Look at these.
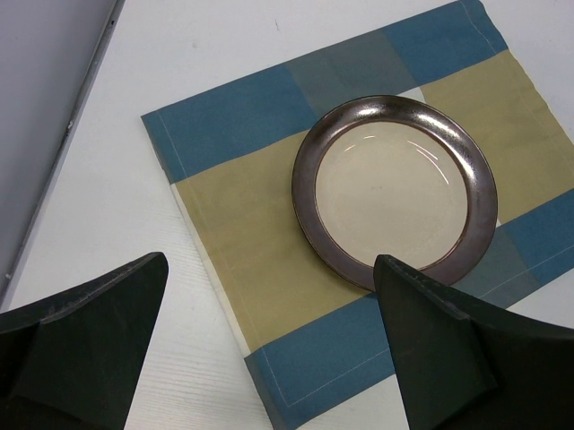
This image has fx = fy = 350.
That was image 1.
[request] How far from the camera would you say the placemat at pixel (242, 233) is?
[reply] 37.2 cm
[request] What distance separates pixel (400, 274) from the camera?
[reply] 11.8 cm
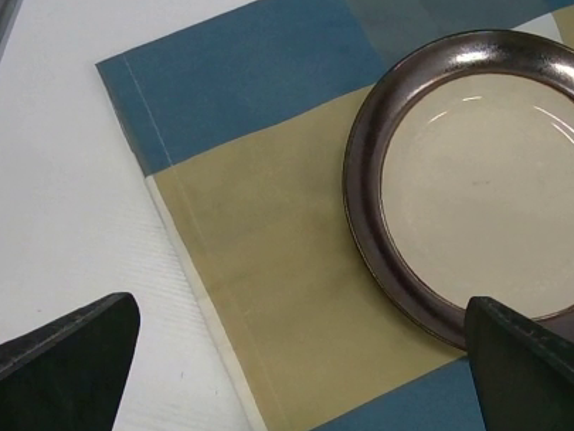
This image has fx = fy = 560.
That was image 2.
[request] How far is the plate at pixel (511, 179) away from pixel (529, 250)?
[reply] 5.0 cm
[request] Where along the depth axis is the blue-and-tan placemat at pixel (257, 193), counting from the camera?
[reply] 37.4 cm
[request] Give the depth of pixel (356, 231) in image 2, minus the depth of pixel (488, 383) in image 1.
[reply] 27.9 cm
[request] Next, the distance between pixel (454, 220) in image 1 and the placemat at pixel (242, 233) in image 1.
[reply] 23.1 cm
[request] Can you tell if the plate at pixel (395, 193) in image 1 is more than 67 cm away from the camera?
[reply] no
